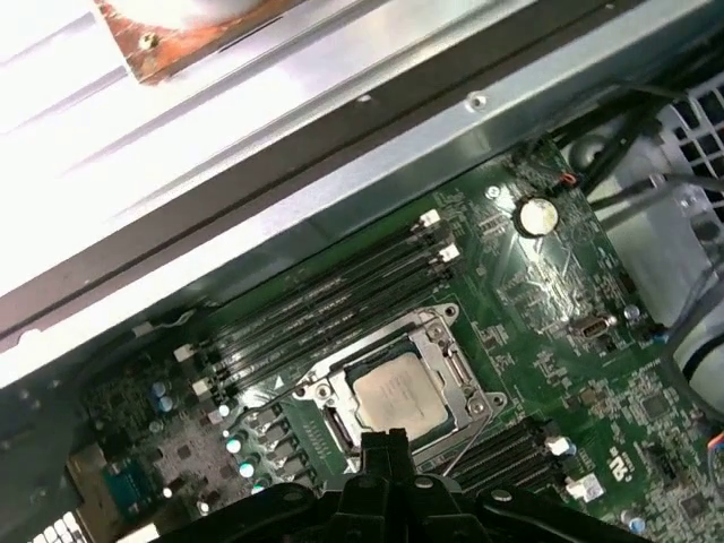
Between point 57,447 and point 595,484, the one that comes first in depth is point 57,447.
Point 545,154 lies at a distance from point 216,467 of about 25 centimeters.
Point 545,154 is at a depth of 25 centimeters.
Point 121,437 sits 25 centimeters from the camera.
